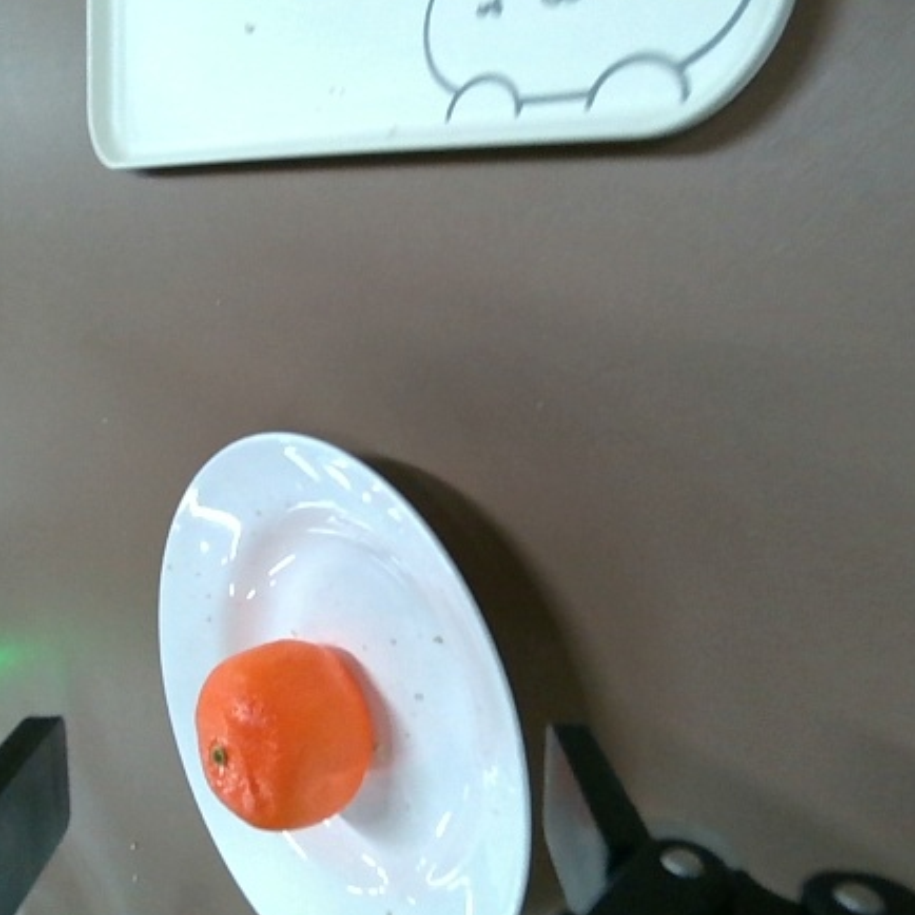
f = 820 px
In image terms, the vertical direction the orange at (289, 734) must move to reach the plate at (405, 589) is up.
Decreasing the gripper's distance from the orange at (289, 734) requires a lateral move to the left.
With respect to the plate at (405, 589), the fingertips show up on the left side of the frame.
